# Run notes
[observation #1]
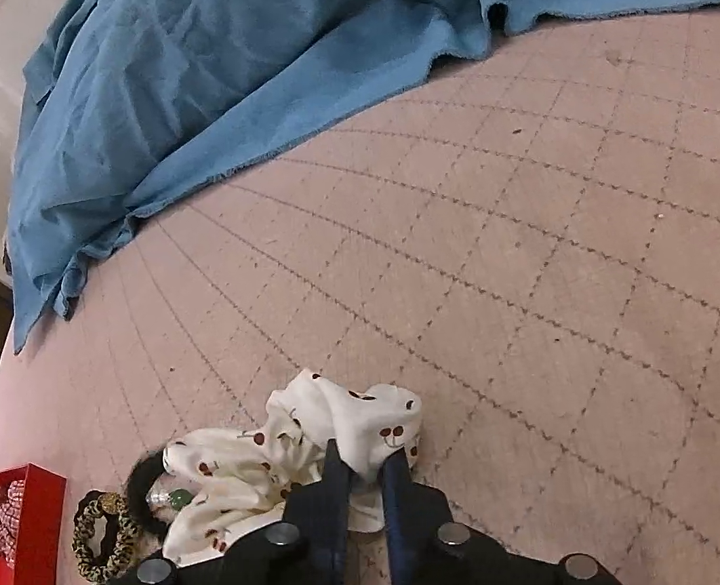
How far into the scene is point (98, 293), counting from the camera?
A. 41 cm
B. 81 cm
A

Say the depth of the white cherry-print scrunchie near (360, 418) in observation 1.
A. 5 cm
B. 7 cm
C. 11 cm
C

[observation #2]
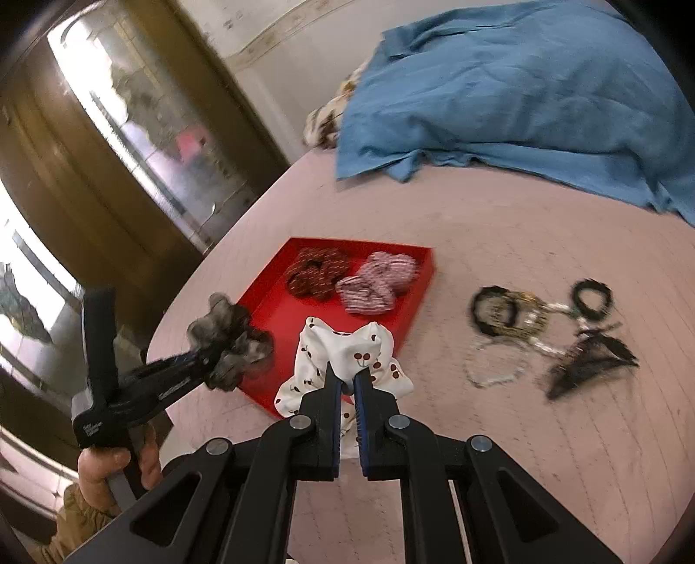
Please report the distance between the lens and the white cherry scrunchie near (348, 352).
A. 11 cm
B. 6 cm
A

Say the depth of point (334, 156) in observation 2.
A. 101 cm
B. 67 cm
B

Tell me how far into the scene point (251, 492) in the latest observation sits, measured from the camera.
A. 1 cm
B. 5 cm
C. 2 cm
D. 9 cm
B

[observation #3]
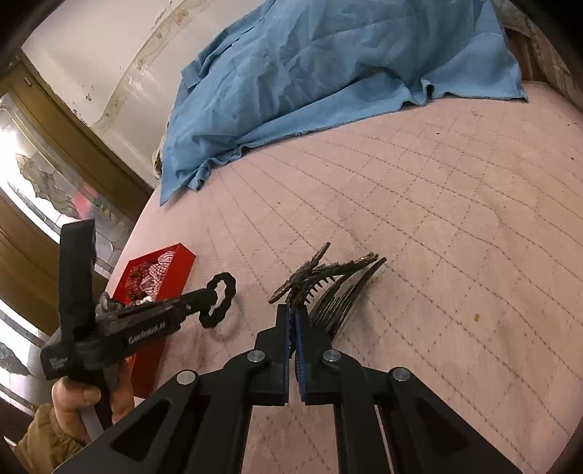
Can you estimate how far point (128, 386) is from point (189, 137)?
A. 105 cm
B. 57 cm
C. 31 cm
B

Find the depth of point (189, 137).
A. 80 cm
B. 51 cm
B

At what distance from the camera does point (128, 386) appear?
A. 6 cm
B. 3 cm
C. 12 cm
C

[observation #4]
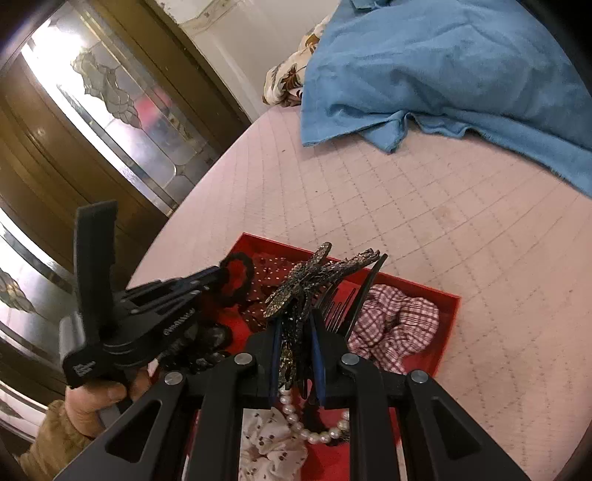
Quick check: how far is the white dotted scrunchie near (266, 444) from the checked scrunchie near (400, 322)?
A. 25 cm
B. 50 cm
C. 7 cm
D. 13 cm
D

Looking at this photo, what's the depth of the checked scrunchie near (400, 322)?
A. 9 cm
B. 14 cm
B

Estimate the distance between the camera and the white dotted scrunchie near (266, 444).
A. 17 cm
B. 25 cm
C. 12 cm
C

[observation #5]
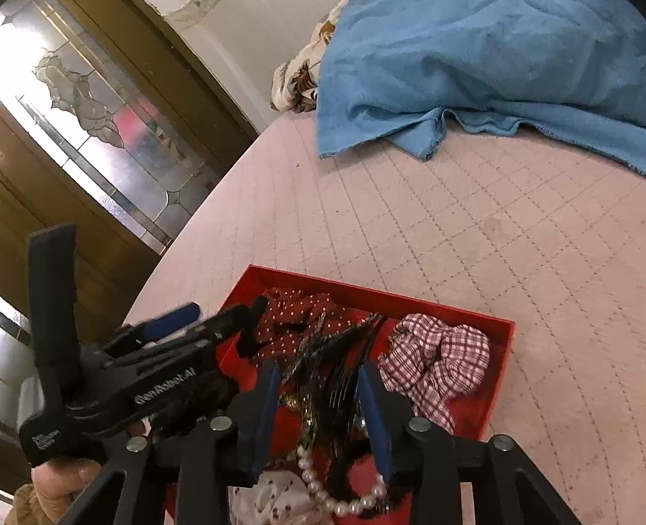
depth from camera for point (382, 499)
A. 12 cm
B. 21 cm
A

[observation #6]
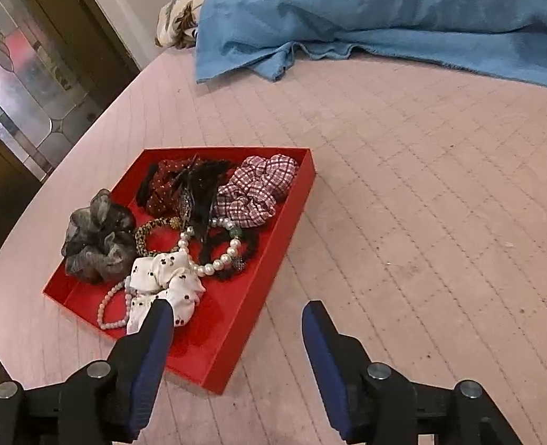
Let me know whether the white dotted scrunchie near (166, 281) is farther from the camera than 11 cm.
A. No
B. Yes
B

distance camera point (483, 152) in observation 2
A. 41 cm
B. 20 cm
A

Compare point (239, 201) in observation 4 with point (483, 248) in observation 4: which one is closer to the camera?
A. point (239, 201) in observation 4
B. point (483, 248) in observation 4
B

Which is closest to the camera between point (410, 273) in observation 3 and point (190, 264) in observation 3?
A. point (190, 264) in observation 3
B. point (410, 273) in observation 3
B

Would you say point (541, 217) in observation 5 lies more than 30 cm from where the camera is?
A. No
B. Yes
A

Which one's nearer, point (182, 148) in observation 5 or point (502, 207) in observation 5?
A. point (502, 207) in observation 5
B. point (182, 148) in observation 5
A

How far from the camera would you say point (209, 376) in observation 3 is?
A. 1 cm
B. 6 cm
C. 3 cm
B

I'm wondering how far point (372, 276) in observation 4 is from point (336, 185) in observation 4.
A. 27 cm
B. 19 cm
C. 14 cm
B

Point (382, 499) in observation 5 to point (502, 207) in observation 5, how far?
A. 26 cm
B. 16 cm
A

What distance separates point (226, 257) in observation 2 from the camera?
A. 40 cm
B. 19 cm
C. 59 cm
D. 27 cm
C

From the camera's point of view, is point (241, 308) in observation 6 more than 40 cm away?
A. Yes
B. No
B

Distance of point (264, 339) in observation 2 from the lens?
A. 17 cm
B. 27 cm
B

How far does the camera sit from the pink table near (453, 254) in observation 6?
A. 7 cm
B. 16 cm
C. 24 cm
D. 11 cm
C

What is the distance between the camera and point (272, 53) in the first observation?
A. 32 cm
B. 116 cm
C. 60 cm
A

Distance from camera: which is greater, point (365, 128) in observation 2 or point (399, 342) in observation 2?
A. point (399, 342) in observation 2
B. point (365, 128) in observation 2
B

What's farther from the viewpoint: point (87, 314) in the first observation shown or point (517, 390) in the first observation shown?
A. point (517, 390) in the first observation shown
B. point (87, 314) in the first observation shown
B

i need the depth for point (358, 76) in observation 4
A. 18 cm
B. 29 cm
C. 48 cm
B

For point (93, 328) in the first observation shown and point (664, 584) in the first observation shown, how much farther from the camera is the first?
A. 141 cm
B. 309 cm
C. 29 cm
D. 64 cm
C

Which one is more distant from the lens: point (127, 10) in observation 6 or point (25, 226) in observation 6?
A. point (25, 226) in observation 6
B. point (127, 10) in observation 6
B

